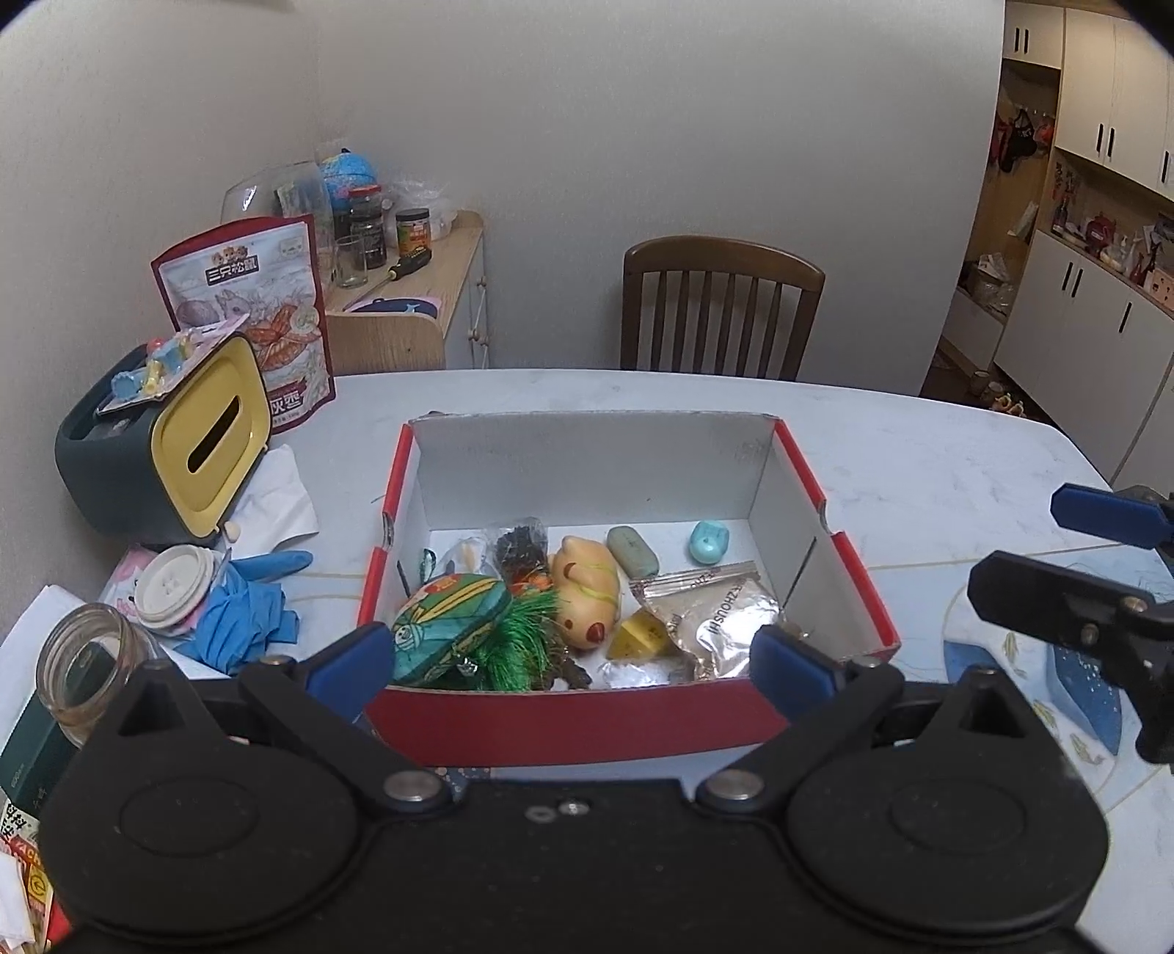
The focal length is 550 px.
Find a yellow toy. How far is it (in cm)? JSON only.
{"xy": [588, 599], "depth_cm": 34.5}
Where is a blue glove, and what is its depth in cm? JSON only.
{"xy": [243, 613], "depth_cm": 32.9}
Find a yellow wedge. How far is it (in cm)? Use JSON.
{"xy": [637, 637], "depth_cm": 33.5}
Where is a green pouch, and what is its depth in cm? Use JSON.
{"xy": [448, 621], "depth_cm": 27.6}
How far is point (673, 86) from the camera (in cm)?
88.0
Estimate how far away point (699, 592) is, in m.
0.332
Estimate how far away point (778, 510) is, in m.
0.394
